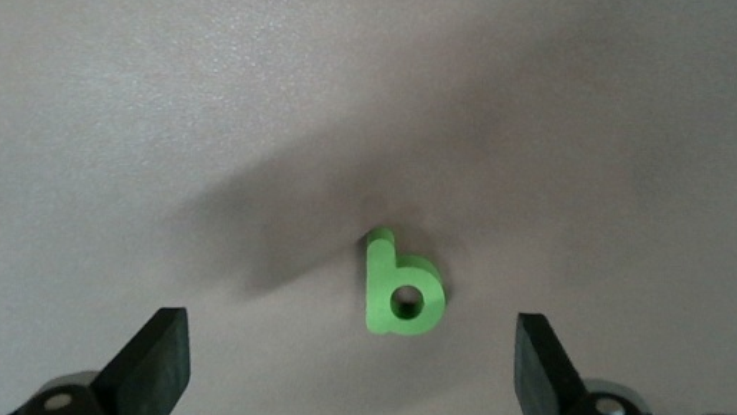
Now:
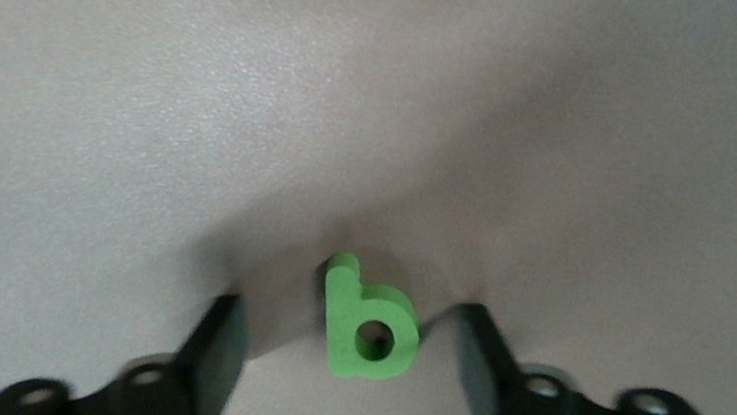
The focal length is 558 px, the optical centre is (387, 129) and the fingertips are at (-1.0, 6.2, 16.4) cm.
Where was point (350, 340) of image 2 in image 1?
[386, 302]
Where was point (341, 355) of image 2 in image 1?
[378, 315]
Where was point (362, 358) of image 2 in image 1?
[396, 317]
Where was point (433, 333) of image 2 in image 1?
[459, 293]
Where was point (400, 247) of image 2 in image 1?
[425, 214]
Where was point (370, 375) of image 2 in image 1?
[403, 331]
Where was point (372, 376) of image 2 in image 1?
[404, 333]
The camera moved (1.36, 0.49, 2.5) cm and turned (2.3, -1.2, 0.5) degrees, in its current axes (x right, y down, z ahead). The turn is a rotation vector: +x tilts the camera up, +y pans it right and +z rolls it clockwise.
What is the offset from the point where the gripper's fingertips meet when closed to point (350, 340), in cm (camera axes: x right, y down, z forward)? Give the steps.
In image 1: (386, 302)
Lens distortion: small
With the camera's turn undone = (386, 302) rotated by (-2.3, 1.2, -0.5) degrees = (399, 327)
Disparity in x = 399 - 350 = 49 px
Pixels from centre = 399 - 387 = 12 px
Depth = (focal length · move right - pixels from centre · move ahead) / disparity = (558 · 1.36 - 12 · 2.5) / 49 = (758.88 - 30) / 49 = 728.88 / 49 = 14.9 cm
Right of the camera = (x - centre x) · depth / focal length = (350 - 387) · 14.9 / 558 = -1.0 cm
Down from the camera = (y - centre y) · depth / focal length = (340 - 129) · 14.9 / 558 = 5.6 cm
Offset = (right, down, depth) - fingertips = (-1.0, 5.6, 14.9) - (-1.0, 6.2, 16.4) = (0.0, -0.6, -1.5) cm
If I closed now, would that point be between the fingertips? yes
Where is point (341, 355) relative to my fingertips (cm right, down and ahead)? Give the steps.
In image 1: (378, 315)
Lens distortion: small
With the camera's turn undone = (378, 315) rotated by (-2.3, 1.2, -0.5) degrees = (391, 340)
Disparity in x = 391 - 341 = 50 px
Pixels from centre = 391 - 387 = 4 px
Depth = (focal length · move right - pixels from centre · move ahead) / disparity = (558 · 1.36 - 4 · 2.5) / 50 = (758.88 - 10) / 50 = 748.88 / 50 = 15.0 cm
Right of the camera = (x - centre x) · depth / focal length = (341 - 387) · 15.0 / 558 = -1.2 cm
Down from the camera = (y - centre y) · depth / focal length = (355 - 129) · 15.0 / 558 = 6.1 cm
Offset = (right, down, depth) - fingertips = (-1.2, 6.1, 15.0) - (-1.0, 6.2, 16.4) = (-0.2, -0.1, -1.4) cm
If I closed now, would that point be between the fingertips? yes
